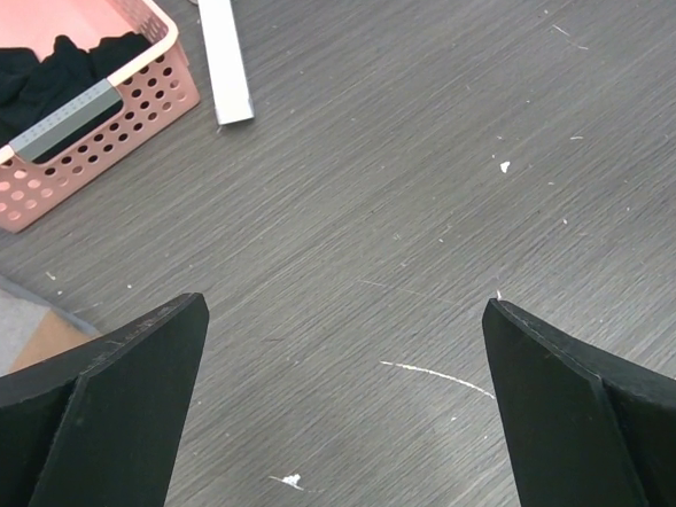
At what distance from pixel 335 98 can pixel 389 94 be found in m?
0.046

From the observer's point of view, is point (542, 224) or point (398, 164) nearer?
point (542, 224)

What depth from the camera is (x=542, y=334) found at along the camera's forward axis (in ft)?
0.350

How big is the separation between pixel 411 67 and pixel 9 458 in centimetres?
42.7

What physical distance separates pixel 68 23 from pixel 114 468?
0.522m

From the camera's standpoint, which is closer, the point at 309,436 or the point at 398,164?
the point at 309,436

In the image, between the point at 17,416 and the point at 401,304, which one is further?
the point at 401,304

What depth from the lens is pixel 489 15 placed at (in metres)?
0.445

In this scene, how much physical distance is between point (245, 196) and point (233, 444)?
0.611 feet

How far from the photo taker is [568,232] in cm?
36.5

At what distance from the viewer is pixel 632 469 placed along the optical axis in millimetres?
70

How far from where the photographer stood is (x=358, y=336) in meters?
0.352

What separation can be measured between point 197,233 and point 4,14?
331 millimetres

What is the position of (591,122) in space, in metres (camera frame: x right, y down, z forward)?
(0.207, -0.107, 0.396)

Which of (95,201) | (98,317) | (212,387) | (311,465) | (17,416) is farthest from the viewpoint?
(95,201)

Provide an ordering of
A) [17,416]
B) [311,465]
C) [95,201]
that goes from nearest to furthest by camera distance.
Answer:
1. [17,416]
2. [311,465]
3. [95,201]

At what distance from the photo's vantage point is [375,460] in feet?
1.055

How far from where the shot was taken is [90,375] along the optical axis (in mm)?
86

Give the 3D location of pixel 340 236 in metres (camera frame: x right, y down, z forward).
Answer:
(0.002, -0.013, 0.380)

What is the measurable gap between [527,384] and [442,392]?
0.232 m

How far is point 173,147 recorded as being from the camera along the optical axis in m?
0.423

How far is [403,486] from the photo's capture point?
0.315 meters

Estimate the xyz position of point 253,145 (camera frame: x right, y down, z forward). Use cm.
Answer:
(-7.1, -9.1, 41.7)
